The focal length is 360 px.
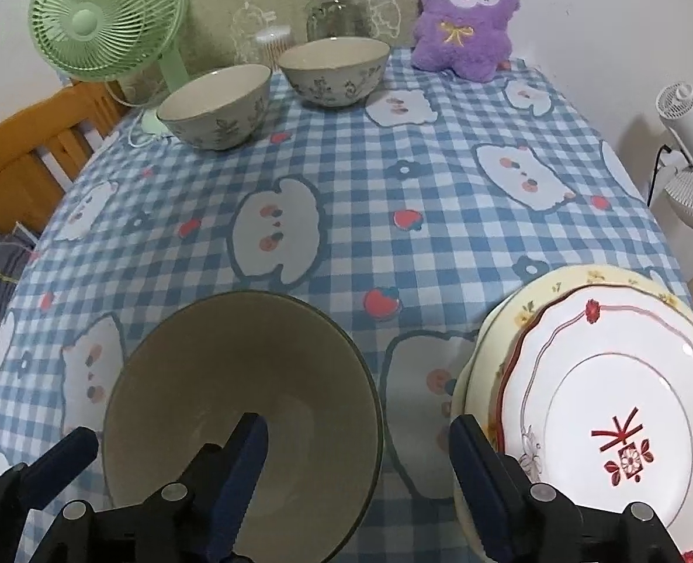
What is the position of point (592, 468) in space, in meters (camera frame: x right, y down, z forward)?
(0.128, 0.092, 0.134)

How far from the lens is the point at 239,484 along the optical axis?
8.1 centimetres

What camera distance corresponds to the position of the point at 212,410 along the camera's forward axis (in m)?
0.157

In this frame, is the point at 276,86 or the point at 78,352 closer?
the point at 78,352

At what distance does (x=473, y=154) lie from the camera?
323 mm

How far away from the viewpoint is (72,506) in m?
0.058

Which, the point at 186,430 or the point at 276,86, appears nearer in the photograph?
the point at 186,430

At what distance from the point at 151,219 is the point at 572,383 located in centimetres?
37.4

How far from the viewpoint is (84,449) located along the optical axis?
12.7 centimetres

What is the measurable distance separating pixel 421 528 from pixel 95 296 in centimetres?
31.9

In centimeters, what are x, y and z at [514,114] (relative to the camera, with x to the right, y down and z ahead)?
(19.9, -20.9, 37.1)

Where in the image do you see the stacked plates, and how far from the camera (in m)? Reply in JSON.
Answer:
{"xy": [623, 425], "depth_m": 0.144}

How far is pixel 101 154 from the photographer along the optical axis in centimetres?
43.6

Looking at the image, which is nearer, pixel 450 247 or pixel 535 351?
pixel 535 351

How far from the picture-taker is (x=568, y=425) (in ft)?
0.493

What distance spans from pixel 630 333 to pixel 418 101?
34.4 centimetres

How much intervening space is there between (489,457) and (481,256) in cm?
19.1

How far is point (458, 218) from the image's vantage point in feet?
0.897
